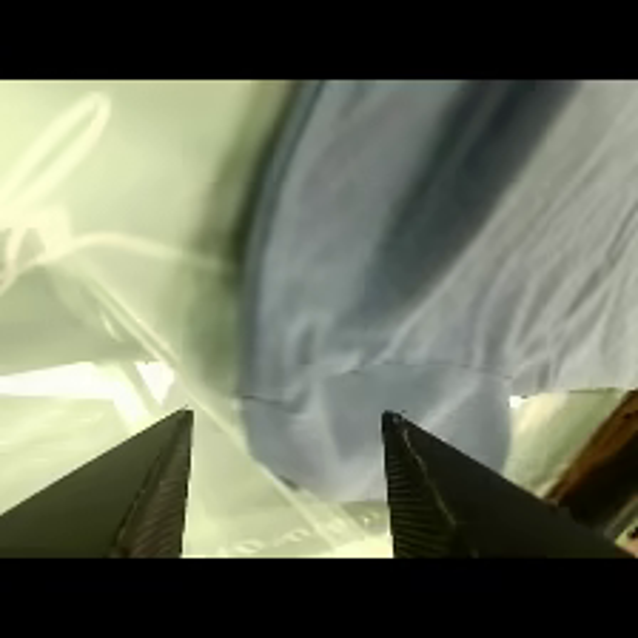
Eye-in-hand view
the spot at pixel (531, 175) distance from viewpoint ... 26.9 centimeters
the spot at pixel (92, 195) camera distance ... 14.3 centimeters
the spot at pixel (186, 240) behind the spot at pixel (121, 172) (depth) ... 2.3 centimeters
